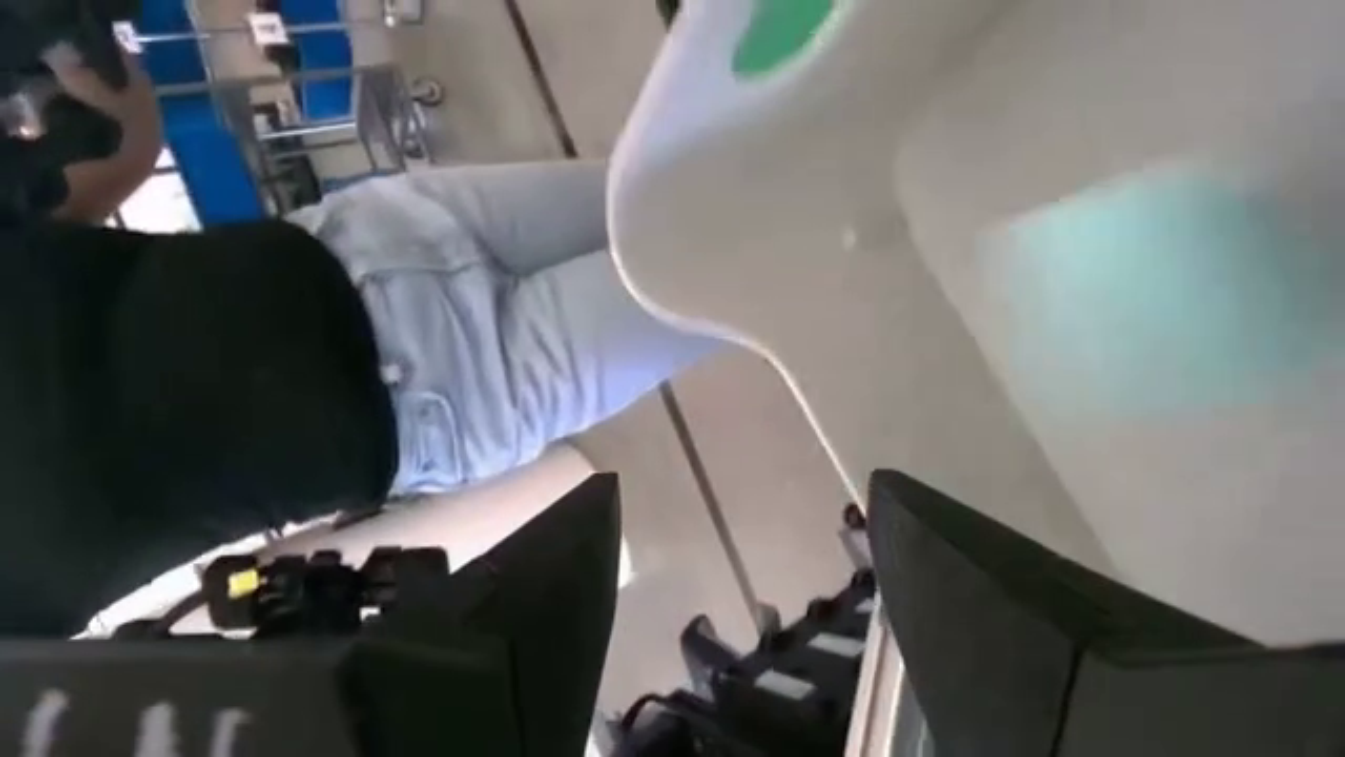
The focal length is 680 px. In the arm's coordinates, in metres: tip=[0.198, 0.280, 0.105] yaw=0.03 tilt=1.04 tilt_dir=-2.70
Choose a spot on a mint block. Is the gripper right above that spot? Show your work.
Mint block: pixel (1137, 232)
Where the gripper would land: (1090, 313)
Gap right in the image ≈ 0.002 m
Gap up in the image ≈ 0.020 m
Image right, in the arm's axes = (cos(yaw), sin(yaw)) = (cos(0.03), sin(0.03)) = (1.000, 0.030)
Image up, in the arm's axes = (-sin(yaw), cos(yaw)) = (-0.030, 1.000)
Move = gap right · image right + gap up · image up = 0.002 · (1.000, 0.030) + 0.020 · (-0.030, 1.000) = (0.001, 0.020) m
Goal = tip + move = (0.198, 0.280) + (0.001, 0.020) = (0.199, 0.300) m
Distance to move = √(0.001² + 0.020²) = 0.02002 m
Lined up (within 0.02 m)? 0.02002 ≥ 0.02, so no
